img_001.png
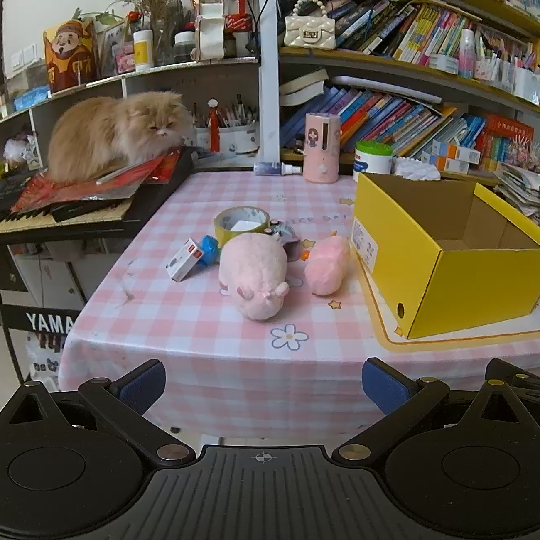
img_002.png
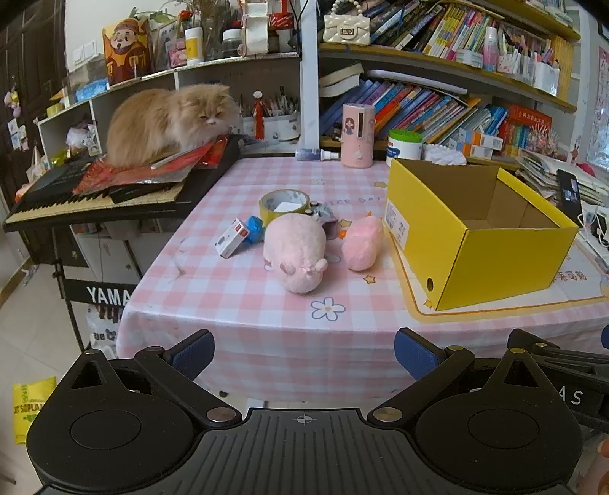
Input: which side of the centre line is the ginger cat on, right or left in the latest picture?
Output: left
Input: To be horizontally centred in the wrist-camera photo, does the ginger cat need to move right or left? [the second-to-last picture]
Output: right
